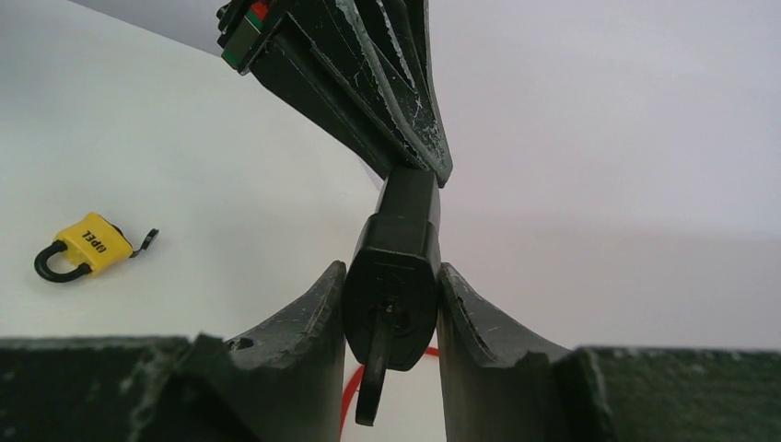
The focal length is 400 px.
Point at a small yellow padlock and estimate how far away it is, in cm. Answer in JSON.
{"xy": [93, 244], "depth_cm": 33.8}
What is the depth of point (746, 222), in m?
0.578
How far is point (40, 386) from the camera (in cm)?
3.3
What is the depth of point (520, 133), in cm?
73.3
